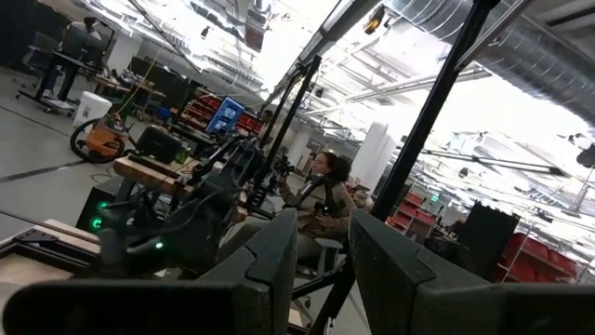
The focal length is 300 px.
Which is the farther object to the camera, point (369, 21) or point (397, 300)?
point (369, 21)

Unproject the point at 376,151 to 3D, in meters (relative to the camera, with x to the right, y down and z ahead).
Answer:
(1.329, -0.327, 5.230)

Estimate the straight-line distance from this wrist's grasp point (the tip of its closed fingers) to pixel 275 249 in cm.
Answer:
4.1

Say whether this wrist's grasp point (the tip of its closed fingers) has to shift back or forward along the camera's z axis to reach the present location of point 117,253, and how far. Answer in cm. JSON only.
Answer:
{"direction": "forward", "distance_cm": 28.0}

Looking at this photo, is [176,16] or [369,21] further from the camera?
[176,16]

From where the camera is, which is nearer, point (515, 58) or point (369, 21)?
point (515, 58)

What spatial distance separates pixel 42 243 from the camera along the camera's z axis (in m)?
0.69

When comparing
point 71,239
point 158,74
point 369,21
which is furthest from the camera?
point 158,74

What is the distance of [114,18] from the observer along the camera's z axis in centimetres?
520.0

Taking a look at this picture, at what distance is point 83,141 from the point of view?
170.67 inches

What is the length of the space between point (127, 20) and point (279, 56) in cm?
273.1

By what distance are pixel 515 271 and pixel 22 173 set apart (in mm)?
5624

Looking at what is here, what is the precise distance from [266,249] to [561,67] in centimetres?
342.5

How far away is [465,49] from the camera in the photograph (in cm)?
77.7

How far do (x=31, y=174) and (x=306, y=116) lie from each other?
404.4 centimetres

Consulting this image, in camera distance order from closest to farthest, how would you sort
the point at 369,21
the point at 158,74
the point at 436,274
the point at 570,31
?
1. the point at 436,274
2. the point at 570,31
3. the point at 369,21
4. the point at 158,74

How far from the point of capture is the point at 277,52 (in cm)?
537.2

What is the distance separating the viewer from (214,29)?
17.796ft

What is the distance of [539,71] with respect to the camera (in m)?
2.56

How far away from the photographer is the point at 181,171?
2017mm

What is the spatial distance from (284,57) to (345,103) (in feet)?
4.48

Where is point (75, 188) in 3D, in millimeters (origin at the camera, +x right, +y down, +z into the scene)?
(-2358, 193, 3140)

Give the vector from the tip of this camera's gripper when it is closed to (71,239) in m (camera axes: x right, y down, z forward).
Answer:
(-0.586, 0.156, 0.641)

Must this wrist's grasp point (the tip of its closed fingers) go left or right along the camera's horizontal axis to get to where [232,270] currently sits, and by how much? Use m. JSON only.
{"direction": "left", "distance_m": 0.024}

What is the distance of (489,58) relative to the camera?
2622 mm

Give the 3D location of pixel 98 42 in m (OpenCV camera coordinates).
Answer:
(-3.376, -2.140, 4.989)

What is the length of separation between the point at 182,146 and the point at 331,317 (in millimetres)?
1757
